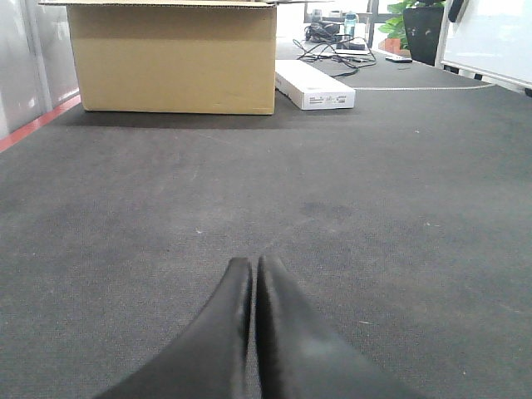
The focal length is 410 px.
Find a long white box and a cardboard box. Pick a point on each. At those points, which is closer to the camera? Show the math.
Long white box: pixel (311, 89), depth ≈ 104.9 cm
Cardboard box: pixel (150, 56), depth ≈ 91.8 cm
Depths: 91.8 < 104.9
Closer: cardboard box
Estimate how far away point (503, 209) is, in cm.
54.3
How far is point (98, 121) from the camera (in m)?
0.906
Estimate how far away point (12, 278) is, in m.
0.399
